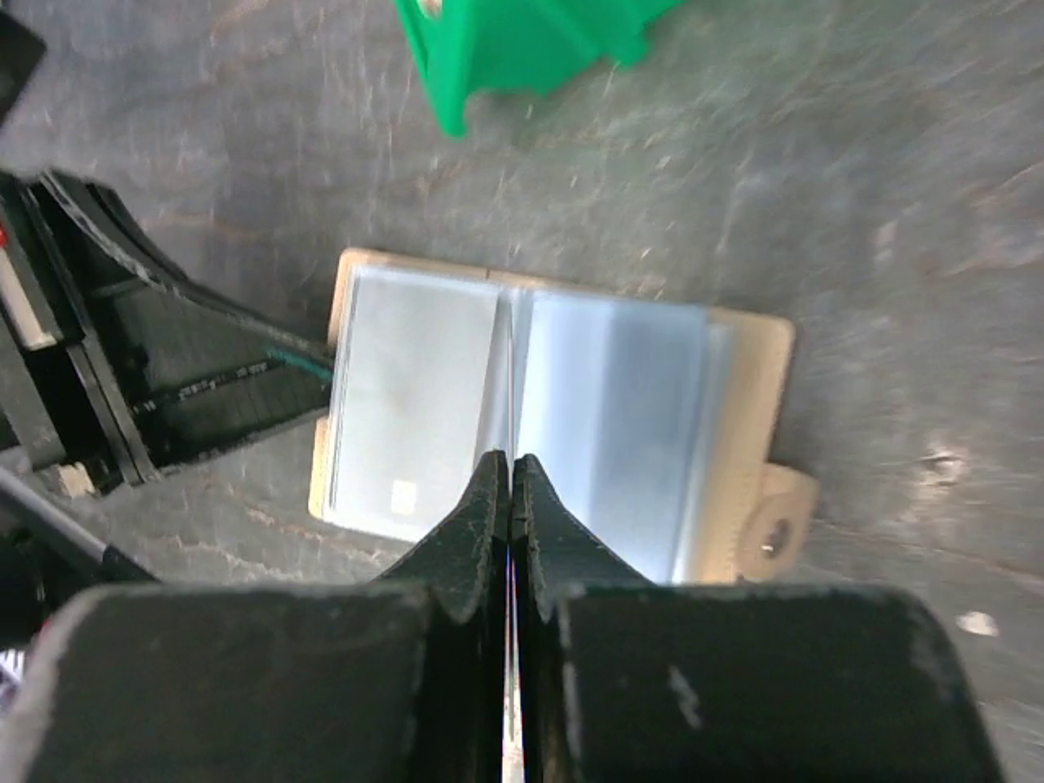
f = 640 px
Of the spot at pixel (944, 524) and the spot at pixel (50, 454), the spot at pixel (50, 454) is higher.
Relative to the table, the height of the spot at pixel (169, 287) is 64 millimeters.
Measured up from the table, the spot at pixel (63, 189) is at 87 millimeters.
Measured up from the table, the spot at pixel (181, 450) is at 60 millimeters.
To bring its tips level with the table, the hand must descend 67 millimeters.
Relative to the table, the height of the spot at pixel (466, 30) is 63 millimeters.
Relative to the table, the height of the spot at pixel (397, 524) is 16 millimeters.
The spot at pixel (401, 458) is 17 millimeters above the table.
